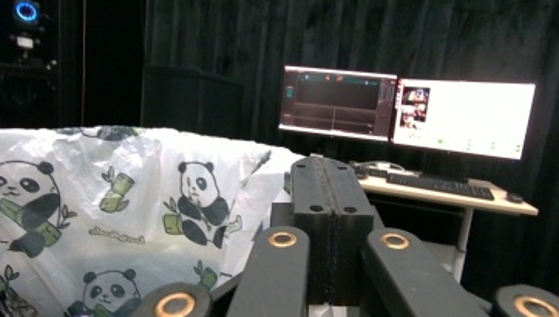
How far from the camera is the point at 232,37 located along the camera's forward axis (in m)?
2.17

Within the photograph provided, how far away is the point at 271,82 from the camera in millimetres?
2127

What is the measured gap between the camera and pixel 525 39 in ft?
5.61

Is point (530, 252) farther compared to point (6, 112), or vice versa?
point (530, 252)

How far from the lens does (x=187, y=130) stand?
1594mm

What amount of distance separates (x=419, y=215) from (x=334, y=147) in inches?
23.71

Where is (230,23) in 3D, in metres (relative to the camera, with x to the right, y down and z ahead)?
(-0.310, -0.861, 2.164)

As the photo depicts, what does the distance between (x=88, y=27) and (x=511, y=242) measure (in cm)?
232.0

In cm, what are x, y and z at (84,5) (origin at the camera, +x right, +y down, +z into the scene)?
(-77.4, -60.7, 135.3)

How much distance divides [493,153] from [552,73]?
612mm

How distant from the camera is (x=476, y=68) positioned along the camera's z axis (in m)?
1.78

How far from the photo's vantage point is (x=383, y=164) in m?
1.79

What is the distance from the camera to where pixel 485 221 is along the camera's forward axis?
1800mm

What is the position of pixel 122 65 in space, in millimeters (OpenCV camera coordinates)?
(-645, -382, 1402)

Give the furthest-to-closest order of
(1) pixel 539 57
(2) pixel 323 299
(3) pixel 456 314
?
(1) pixel 539 57 > (2) pixel 323 299 > (3) pixel 456 314

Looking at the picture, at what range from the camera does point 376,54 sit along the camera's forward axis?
6.294 ft

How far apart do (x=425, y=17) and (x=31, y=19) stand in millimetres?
1823

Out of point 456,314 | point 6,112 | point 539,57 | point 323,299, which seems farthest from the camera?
point 539,57

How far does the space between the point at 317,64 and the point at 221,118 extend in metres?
0.67

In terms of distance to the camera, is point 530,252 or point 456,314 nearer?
point 456,314

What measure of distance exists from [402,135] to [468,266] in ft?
2.82

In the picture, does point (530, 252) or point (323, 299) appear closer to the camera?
point (323, 299)

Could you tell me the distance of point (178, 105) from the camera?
1.59 meters
